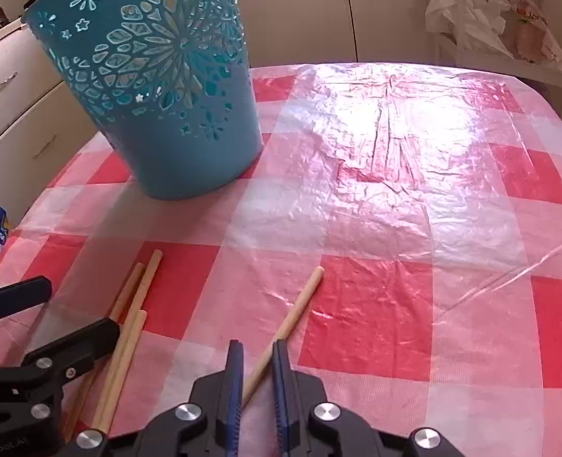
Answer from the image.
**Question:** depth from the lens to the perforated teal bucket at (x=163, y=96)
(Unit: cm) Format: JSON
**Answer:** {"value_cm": 15.1}

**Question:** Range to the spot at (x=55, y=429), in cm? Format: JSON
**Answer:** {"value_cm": 7.2}

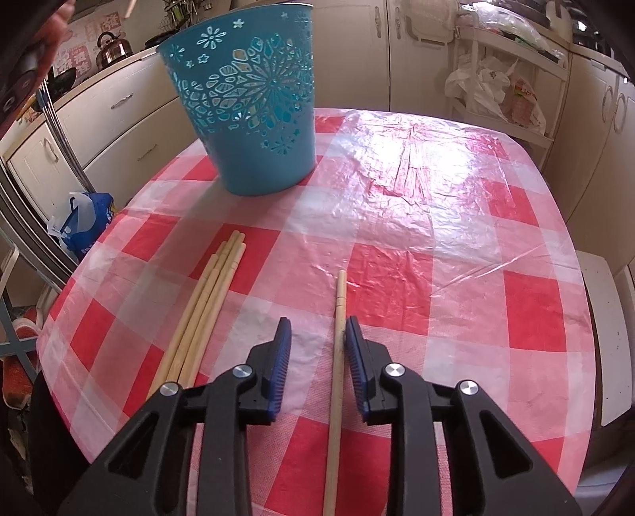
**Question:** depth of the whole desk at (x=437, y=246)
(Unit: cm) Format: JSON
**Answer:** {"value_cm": 15.6}

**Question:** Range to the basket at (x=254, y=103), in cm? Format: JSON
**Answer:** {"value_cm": 13.7}

